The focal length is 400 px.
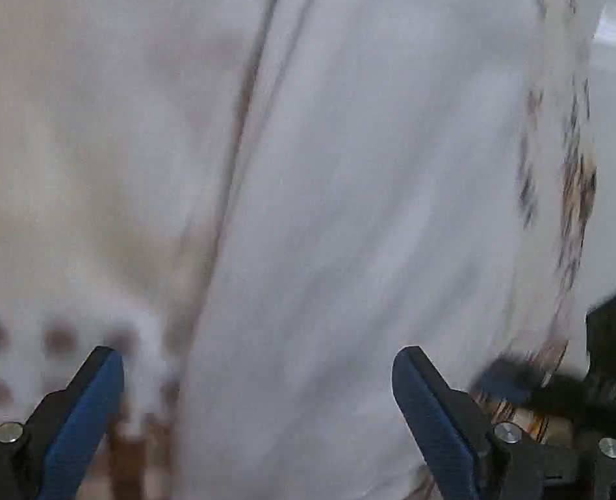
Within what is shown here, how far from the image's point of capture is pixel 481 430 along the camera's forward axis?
0.081 m

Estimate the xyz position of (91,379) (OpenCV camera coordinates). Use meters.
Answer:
(-0.057, 0.036, 0.091)

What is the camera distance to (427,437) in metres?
0.096

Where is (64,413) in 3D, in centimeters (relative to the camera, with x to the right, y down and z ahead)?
(-5.6, 4.0, 7.5)

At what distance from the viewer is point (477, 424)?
84 mm

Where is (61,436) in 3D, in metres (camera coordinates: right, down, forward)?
(-0.053, 0.043, 0.069)

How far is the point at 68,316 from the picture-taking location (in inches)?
4.09

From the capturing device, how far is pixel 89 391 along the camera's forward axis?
0.288 ft

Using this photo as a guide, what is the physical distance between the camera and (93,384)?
0.297 feet

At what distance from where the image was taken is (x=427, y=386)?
0.332ft

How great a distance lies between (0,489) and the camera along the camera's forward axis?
0.153 ft

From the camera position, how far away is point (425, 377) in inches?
4.11
